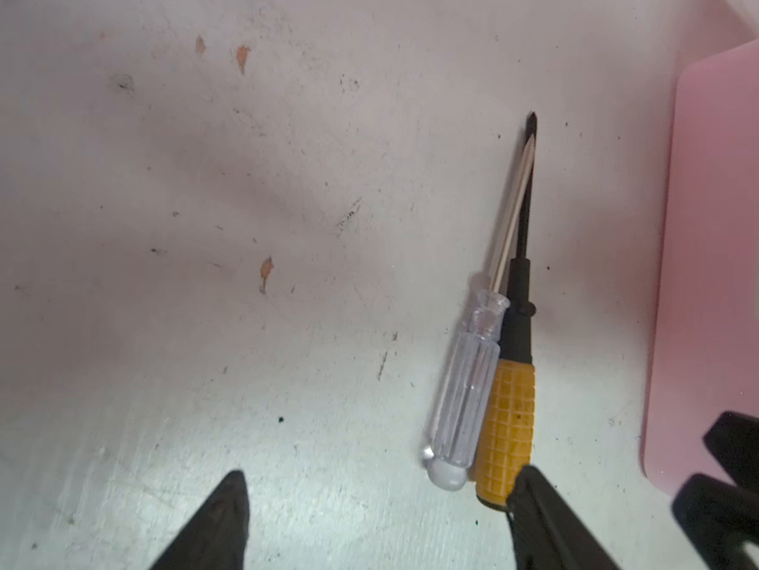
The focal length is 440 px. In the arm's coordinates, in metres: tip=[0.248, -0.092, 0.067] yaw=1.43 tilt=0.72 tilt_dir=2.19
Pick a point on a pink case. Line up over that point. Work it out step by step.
Pink case: at (729, 270)
Going straight down, the gripper lands at: (275, 415)
Error right in the image ≈ 0.237 m
Error up in the image ≈ 0.040 m
Image right, in the arm's axes = (cos(yaw), sin(yaw)) = (cos(1.43), sin(1.43)) = (0.140, 0.990)
Image up, in the arm's axes = (-sin(yaw), cos(yaw)) = (-0.990, 0.140)
Move = error right · image right + error up · image up = 0.237 · (0.140, 0.990) + 0.040 · (-0.990, 0.140) = (-0.006, 0.240) m
Goal = tip + move = (0.248, -0.092) + (-0.006, 0.240) = (0.242, 0.148) m
Length of the move = √((-0.006)² + 0.240²) = 0.240 m
Lined up before moving (within 0.02 m)? 0.240 ≥ 0.02, so no
